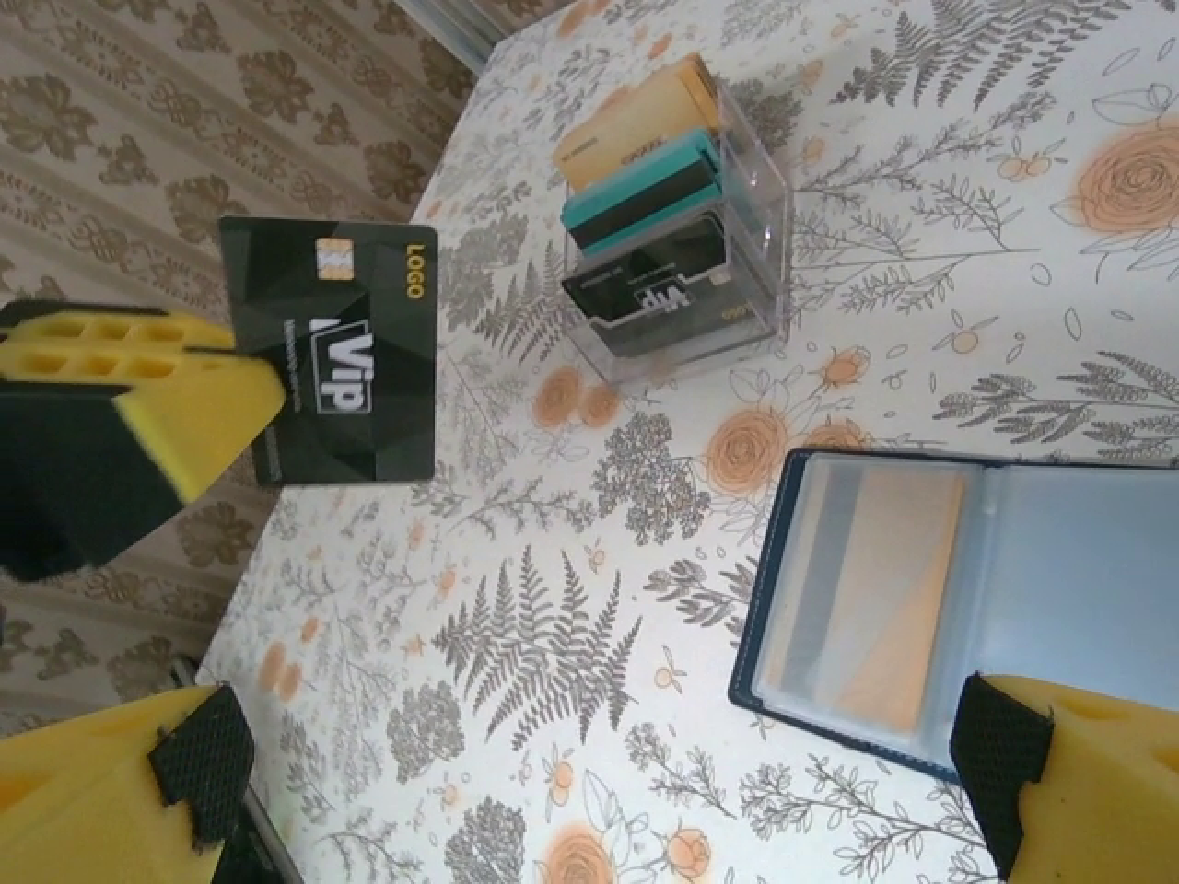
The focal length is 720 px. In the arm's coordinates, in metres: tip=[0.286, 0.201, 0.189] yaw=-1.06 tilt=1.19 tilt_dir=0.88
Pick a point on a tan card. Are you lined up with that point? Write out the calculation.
Tan card: at (885, 599)
Spot straight below the gripper: (1022, 822)
Gap right in the image ≈ -0.018 m
Gap up in the image ≈ 0.068 m
Image right, in the arm's axes = (cos(yaw), sin(yaw)) = (cos(-1.06), sin(-1.06)) = (0.489, -0.872)
Image up, in the arm's axes = (-sin(yaw), cos(yaw)) = (0.872, 0.489)
Move = gap right * image right + gap up * image up = -0.018 * (0.489, -0.872) + 0.068 * (0.872, 0.489) = (0.050, 0.049) m
Target = tip + move = (0.286, 0.201) + (0.050, 0.049) = (0.336, 0.250) m
Length of the move = sqrt(0.050^2 + 0.049^2) = 0.070 m
Lined up (within 0.02 m)? 0.070 >= 0.02, so no
